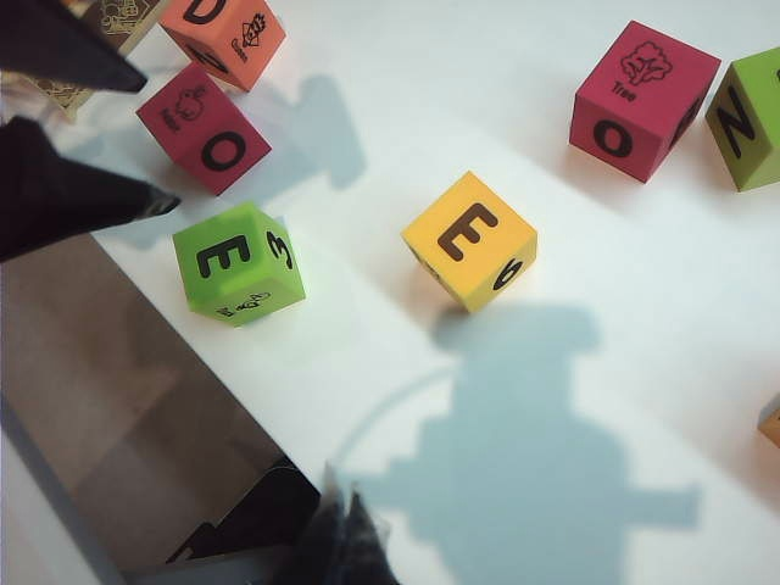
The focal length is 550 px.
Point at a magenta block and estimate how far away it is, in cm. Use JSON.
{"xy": [204, 129], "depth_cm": 33.8}
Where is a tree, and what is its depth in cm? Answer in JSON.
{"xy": [642, 99], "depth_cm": 27.7}
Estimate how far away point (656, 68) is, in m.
0.280
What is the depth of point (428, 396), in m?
0.315
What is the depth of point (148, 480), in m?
1.176
